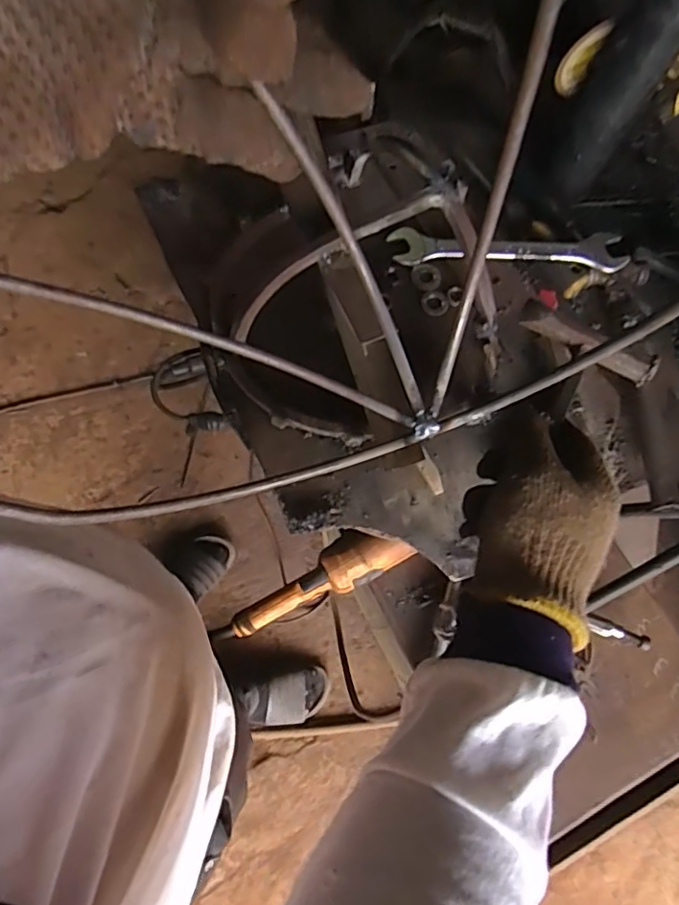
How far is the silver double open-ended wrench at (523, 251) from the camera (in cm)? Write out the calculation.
Edges: (405, 248), (630, 256)
Physical size across the line of sight ≈ 20.1 cm
Size in pixels = √((630 - 405)² + (256 - 248)²) = 225 px
Focal length ≈ 580 px
Distance from the camera = focal length · physical size / size in pixels = 580 · 20.1 / 225 = 51.8 cm
